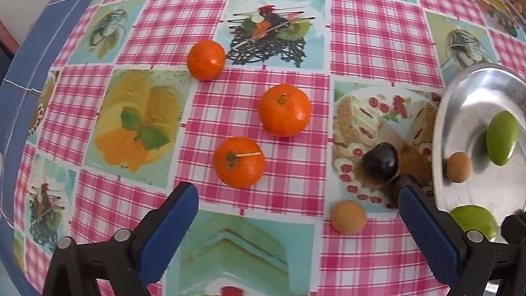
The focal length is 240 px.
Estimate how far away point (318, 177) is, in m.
0.184
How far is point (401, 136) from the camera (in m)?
0.198
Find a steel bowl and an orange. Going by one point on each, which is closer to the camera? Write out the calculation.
Steel bowl: pixel (463, 120), depth ≈ 20.3 cm
Orange: pixel (284, 106), depth ≈ 17.1 cm
Comparison: 17.1 < 20.3
Closer: orange
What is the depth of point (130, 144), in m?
0.188
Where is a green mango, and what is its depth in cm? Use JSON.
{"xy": [503, 131], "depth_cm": 16.7}
